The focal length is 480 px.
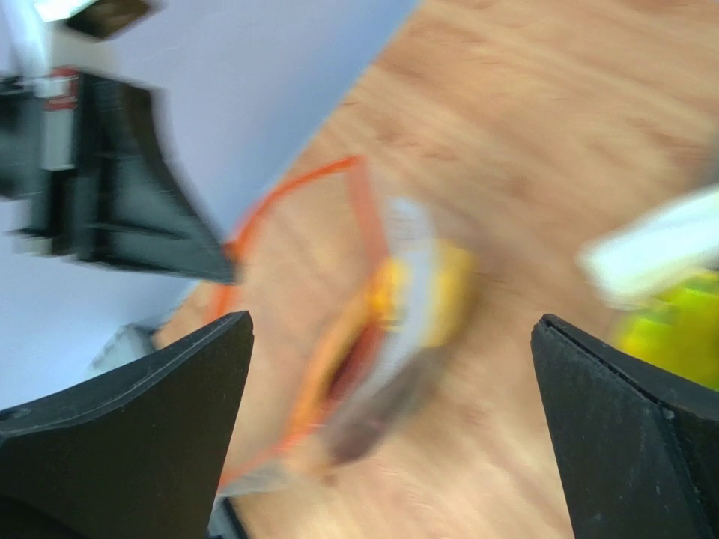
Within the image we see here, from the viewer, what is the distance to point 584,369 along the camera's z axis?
0.104 m

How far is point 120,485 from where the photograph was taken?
83mm

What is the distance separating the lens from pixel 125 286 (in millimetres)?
720

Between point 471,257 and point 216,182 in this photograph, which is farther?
point 216,182

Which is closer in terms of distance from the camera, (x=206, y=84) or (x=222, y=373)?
(x=222, y=373)

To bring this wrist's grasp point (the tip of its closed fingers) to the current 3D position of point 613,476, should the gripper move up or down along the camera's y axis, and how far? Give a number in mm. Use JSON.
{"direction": "down", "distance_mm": 24}

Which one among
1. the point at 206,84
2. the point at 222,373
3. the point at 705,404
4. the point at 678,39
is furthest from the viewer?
the point at 206,84

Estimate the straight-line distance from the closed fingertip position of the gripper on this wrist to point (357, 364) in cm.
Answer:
23.9

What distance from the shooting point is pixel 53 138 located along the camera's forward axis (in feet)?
0.803

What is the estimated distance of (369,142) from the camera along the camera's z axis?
0.599 metres

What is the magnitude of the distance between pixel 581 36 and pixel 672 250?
1.044 feet

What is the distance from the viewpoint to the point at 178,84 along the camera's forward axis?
1.907ft

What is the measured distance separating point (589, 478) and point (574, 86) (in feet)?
1.525

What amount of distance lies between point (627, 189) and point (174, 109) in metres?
0.510

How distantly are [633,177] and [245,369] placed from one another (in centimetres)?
40.0

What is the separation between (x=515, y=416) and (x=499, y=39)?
1.346ft

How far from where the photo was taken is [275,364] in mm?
579

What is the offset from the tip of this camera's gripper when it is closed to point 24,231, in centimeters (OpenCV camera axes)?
(-17.6, -3.6, 10.2)

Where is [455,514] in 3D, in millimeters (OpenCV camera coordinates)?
(85, 215, 416)

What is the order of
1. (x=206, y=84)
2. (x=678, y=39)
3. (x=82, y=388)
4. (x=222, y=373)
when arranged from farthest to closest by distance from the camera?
(x=206, y=84), (x=678, y=39), (x=222, y=373), (x=82, y=388)

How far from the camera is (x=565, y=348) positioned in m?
0.116

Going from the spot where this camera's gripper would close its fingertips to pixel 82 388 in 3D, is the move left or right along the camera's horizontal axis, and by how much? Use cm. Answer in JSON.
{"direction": "left", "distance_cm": 6.1}

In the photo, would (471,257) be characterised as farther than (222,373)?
Yes

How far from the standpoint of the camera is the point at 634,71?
0.439 meters

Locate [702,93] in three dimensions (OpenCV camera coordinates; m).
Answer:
(0.301, -0.155, 0.401)

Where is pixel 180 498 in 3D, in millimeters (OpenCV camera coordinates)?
(-38, 49, 105)

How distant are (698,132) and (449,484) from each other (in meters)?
0.378
